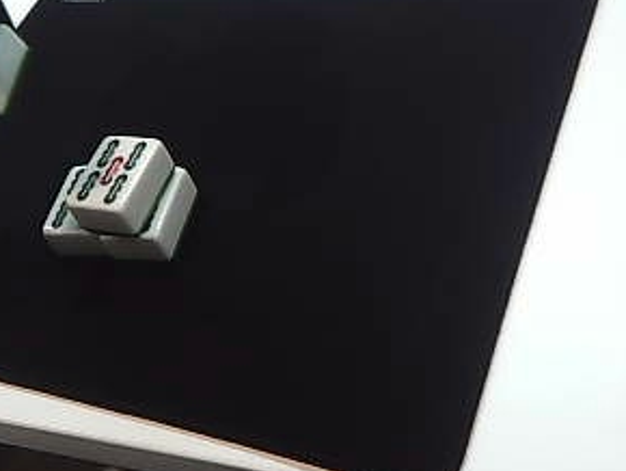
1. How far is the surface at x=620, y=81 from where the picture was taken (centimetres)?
45.8 cm.
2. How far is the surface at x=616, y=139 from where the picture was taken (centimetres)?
43.8 cm.
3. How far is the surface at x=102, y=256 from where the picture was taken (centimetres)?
48.0 cm.
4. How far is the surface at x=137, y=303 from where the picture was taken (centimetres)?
45.6 cm.
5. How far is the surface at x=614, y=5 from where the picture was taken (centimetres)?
49.1 cm.
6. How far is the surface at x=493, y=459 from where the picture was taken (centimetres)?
36.5 cm.
